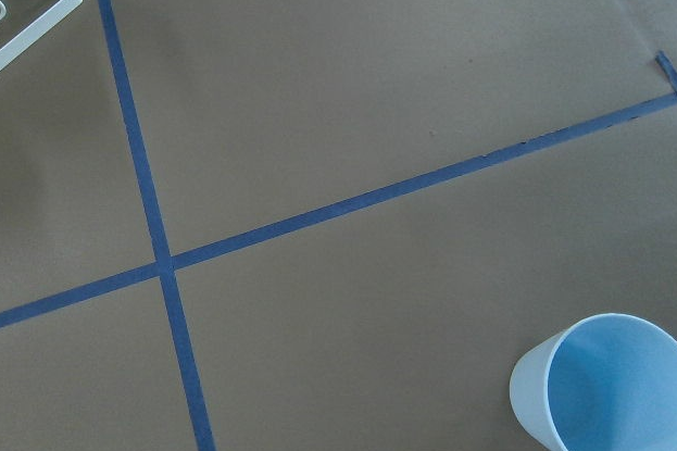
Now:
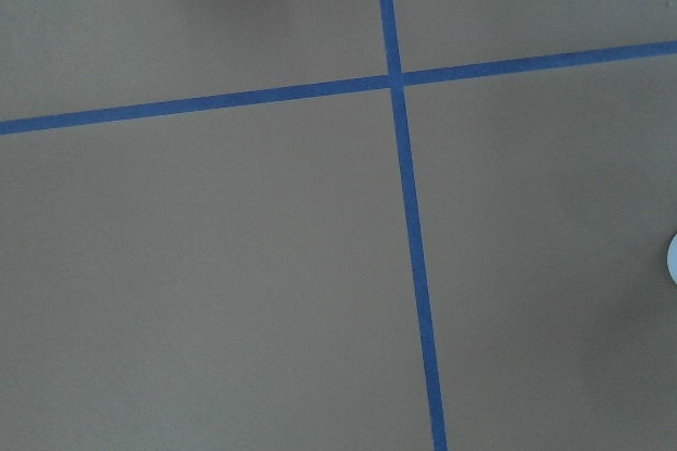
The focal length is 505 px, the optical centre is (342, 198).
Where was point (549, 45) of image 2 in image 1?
[323, 196]
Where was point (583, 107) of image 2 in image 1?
[372, 251]
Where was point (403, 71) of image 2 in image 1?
[172, 254]
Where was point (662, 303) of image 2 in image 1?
out of view
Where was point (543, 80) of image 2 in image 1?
[325, 233]
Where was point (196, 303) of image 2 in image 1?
out of view
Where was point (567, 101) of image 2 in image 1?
[355, 249]
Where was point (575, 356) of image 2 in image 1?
out of view
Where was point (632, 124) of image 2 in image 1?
[430, 258]
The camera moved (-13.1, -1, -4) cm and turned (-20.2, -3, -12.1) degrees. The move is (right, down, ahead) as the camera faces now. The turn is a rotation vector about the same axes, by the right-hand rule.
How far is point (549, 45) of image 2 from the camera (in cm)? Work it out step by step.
Same point in image 1: (323, 196)
Lens distortion: small
Without the rotation = (323, 196) rotated by (20.2, 3, 12.1) degrees = (370, 10)
Parallax in x = 370 - 549 = -179 px
Pixels from centre = 370 - 342 = 28 px
Depth = (focal length * move right - pixels from centre * move ahead) / parallax = (505 * (-13.1) - 28 * (-4)) / (-179) = (-6615.5 - (-112)) / (-179) = -6503.5 / (-179) = 36.3 cm
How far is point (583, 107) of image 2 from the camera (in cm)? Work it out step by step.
Same point in image 1: (372, 251)
Lens distortion: small
Without the rotation = (372, 251) rotated by (20.2, 3, 12.1) degrees = (407, 80)
Parallax in x = 407 - 583 = -176 px
Pixels from centre = 407 - 342 = 65 px
Depth = (focal length * move right - pixels from centre * move ahead) / parallax = (505 * (-13.1) - 65 * (-4)) / (-176) = (-6615.5 - (-260)) / (-176) = -6355.5 / (-176) = 36.1 cm
